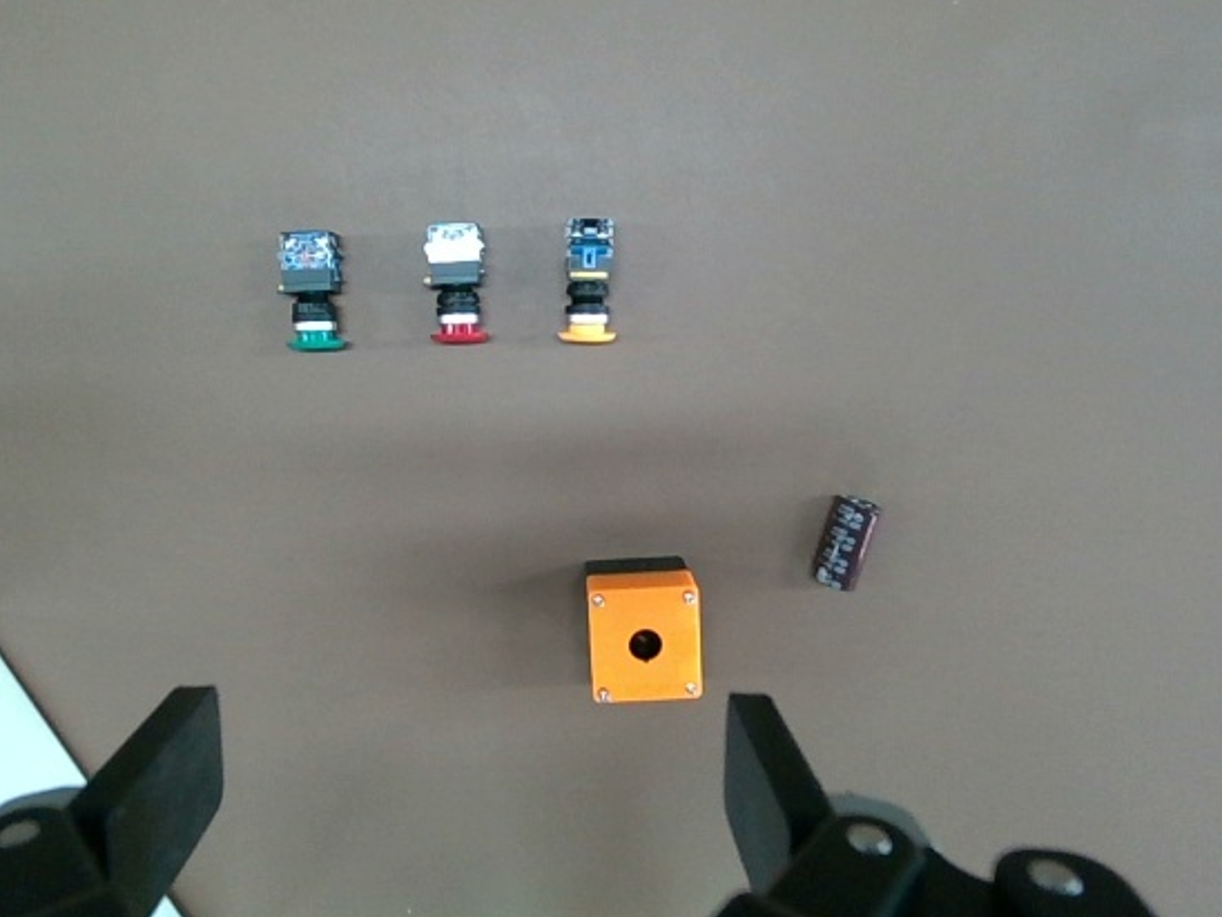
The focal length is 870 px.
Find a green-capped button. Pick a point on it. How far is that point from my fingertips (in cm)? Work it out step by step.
Where the fingertips would meet: at (481, 714), depth: about 16.4 cm
Green-capped button: at (311, 286), depth: about 56.7 cm
Ahead = object depth - fingertip depth = 56.7 - 16.4 = 40.3 cm
Right of the fingertips: about -13.9 cm
Down from the fingertips: about -13.5 cm
Straight-line distance = sqrt(ahead^2 + right^2 + down^2) = sqrt(40.3^2 + (-13.9)^2 + (-13.5)^2) = 44.7 cm
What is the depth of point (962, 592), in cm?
62.2
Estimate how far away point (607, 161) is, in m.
0.581
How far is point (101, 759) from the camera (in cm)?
65.0
